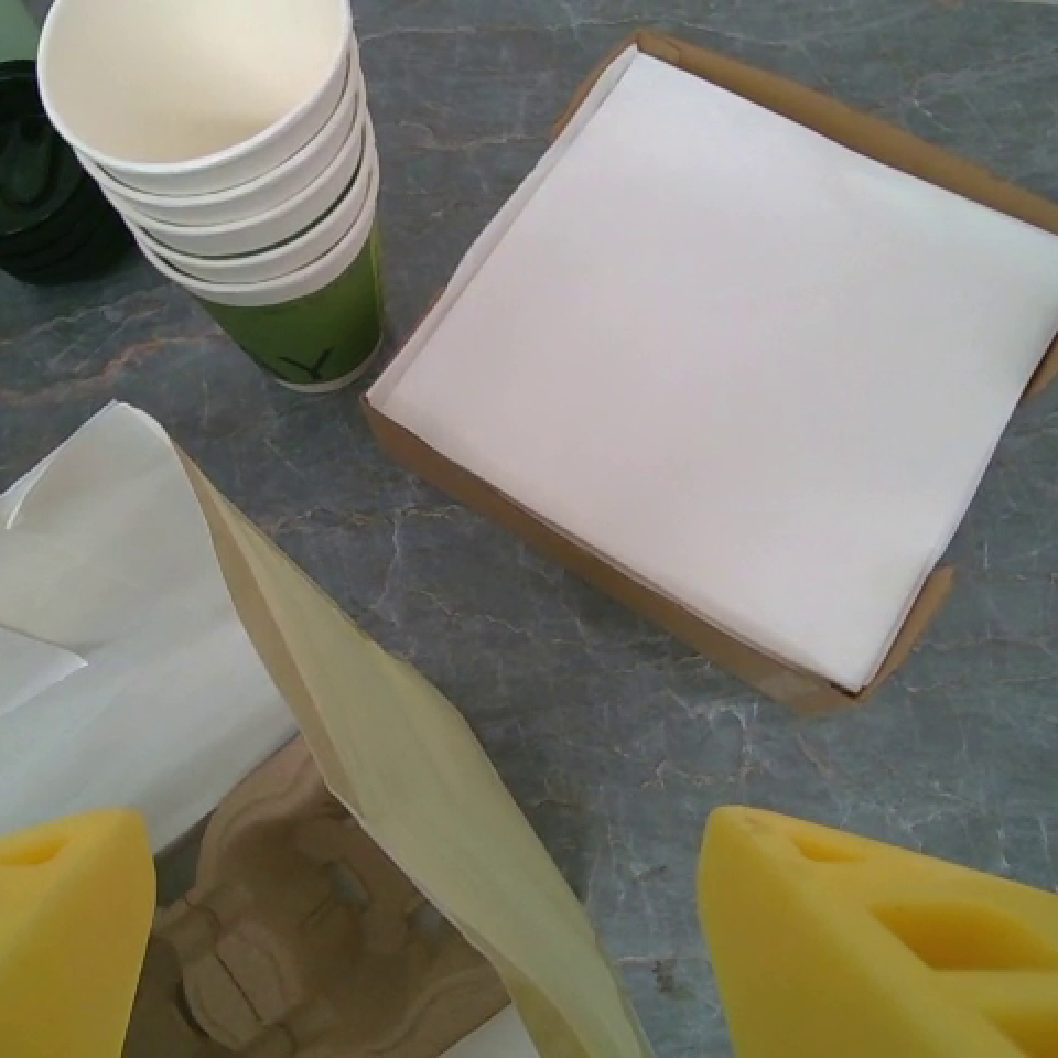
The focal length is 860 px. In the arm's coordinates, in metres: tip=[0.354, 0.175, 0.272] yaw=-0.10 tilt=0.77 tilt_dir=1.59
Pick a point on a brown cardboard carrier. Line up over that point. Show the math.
Brown cardboard carrier: at (305, 951)
Going straight down, the gripper lands at: (499, 811)
Offset right in the image: about -0.068 m
Offset up in the image: about -0.046 m
Image right, in the arm's axes = (cos(yaw), sin(yaw)) = (cos(-0.10), sin(-0.10)) = (0.995, -0.100)
Image up, in the arm's axes = (-sin(yaw), cos(yaw)) = (0.100, 0.995)
Move = offset right * image right + offset up * image up = -0.068 * (0.995, -0.100) + (-0.046) * (0.100, 0.995) = (-0.072, -0.039) m
Target = tip + move = (0.354, 0.175) + (-0.072, -0.039) = (0.282, 0.136) m
Length of the move = sqrt((-0.072)^2 + (-0.039)^2) = 0.082 m
Already lined up (within 0.02 m)? 0.082 >= 0.02, so no
